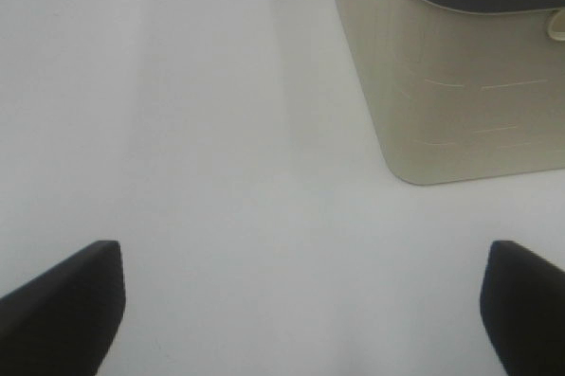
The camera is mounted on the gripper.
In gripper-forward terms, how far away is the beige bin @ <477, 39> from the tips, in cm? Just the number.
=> 18.2
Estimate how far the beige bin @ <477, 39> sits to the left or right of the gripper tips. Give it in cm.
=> right 10.6
